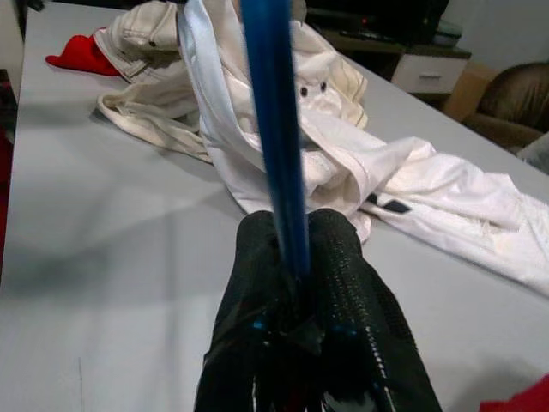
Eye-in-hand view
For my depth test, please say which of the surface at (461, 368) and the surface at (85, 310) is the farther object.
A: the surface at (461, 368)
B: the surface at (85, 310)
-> A
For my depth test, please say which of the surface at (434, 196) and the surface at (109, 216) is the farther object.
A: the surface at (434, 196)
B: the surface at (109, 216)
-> A
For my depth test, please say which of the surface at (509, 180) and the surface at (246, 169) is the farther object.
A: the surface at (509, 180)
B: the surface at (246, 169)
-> A
